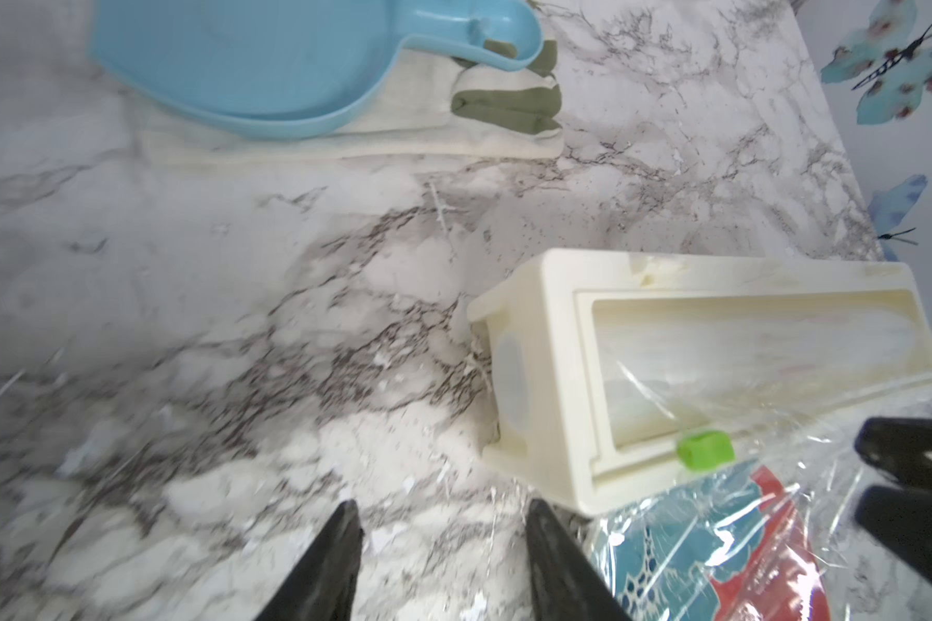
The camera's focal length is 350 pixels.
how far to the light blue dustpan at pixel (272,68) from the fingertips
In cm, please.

20 cm

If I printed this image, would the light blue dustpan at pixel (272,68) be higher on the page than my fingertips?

yes

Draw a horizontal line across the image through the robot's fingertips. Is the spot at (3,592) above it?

no

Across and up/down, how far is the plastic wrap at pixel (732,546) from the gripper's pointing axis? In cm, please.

19 cm right; 14 cm down

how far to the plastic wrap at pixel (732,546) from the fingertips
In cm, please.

25 cm

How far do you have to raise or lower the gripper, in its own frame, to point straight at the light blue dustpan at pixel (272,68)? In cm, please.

11 cm up

